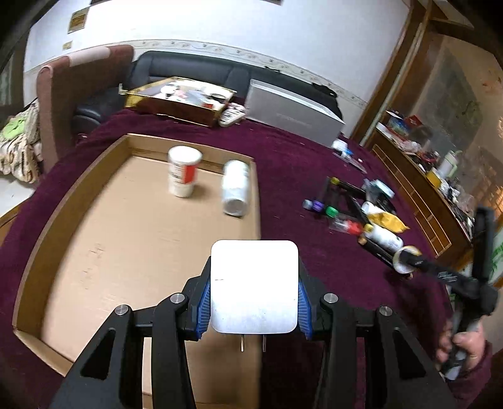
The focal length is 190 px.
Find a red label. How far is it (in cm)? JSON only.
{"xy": [186, 178], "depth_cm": 20.9}
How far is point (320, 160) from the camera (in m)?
0.459
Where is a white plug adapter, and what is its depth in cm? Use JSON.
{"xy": [255, 293], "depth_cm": 8.9}
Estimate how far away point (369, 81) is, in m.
1.316
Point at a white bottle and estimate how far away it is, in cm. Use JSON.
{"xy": [236, 189], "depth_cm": 22.7}
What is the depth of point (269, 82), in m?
1.239
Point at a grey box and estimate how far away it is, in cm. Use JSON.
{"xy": [292, 110], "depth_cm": 46.2}
